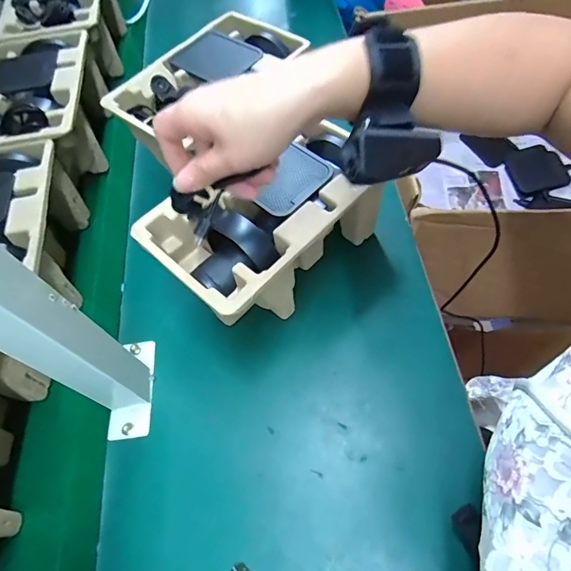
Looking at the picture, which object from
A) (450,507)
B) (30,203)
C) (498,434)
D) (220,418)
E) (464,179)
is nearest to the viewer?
(498,434)

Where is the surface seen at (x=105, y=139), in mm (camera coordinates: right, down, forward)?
(-259, -210, 644)

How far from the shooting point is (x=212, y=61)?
564 millimetres

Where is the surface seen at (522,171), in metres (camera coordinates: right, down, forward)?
(0.416, -0.196, 0.709)

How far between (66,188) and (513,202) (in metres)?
0.711

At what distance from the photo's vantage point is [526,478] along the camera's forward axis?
0.212 metres

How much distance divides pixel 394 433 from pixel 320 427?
69 mm

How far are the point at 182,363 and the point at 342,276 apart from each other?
19.6 centimetres

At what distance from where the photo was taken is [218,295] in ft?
1.150

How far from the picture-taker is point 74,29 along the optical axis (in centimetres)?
62.7

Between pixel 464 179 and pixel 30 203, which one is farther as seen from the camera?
pixel 464 179

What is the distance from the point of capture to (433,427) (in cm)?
37.0

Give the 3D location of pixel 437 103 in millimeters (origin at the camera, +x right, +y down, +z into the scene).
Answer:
(109, -128, 296)

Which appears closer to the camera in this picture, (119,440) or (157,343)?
(119,440)

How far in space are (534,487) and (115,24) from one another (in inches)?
36.65

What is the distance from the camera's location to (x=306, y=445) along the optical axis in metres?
0.380

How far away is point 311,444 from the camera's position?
1.247 ft

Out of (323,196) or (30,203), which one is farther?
(30,203)

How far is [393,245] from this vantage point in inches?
19.10

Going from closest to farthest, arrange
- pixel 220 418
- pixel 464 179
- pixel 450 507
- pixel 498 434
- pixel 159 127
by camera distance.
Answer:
pixel 498 434, pixel 159 127, pixel 450 507, pixel 220 418, pixel 464 179

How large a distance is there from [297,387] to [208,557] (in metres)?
0.163

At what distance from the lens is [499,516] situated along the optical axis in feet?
0.733

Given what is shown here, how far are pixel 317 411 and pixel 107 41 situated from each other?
2.172 feet
